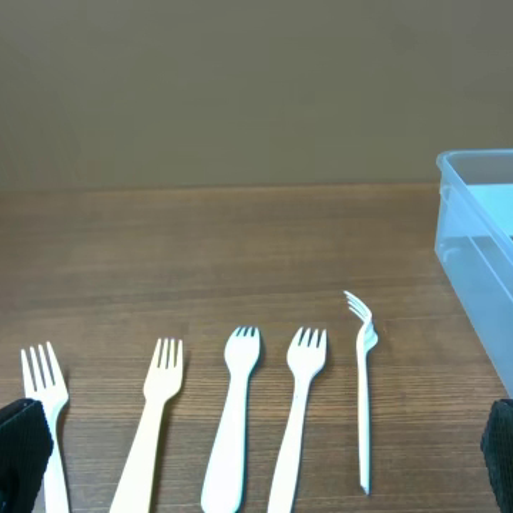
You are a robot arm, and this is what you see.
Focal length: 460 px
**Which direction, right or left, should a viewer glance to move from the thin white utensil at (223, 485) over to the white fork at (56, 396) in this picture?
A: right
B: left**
B: left

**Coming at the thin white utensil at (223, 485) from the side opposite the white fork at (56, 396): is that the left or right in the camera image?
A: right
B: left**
A: right

